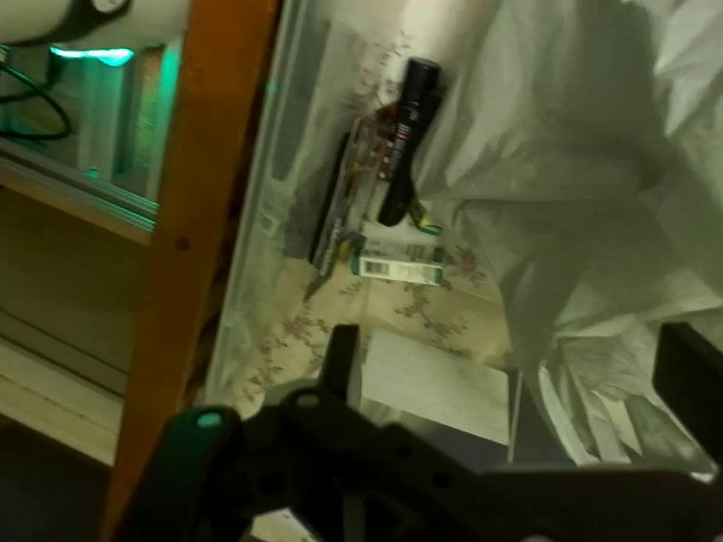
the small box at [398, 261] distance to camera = 62.8 centimetres
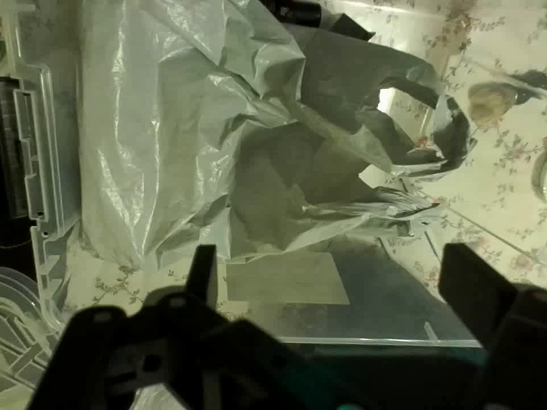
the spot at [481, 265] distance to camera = 14.1 centimetres
